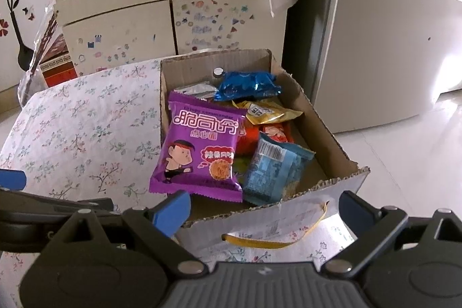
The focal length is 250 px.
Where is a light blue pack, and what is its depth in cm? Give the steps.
Position in the image: (274, 171)
Edges: (249, 164), (298, 183)
Size in the image = √((298 − 249)² + (183 − 164)²) = 53 px
Actual size ≈ 5.9 cm
Distance = focal length × actual size / size in the image = 250 × 5.9 / 53 = 27.8 cm
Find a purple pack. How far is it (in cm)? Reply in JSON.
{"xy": [200, 147], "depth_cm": 25.0}
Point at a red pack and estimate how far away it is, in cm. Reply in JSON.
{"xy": [277, 131], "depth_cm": 31.9}
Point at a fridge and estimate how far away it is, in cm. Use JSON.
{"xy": [395, 36], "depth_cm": 55.2}
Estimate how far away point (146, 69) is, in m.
0.50
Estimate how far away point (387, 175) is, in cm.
70.6
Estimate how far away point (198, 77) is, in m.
0.41
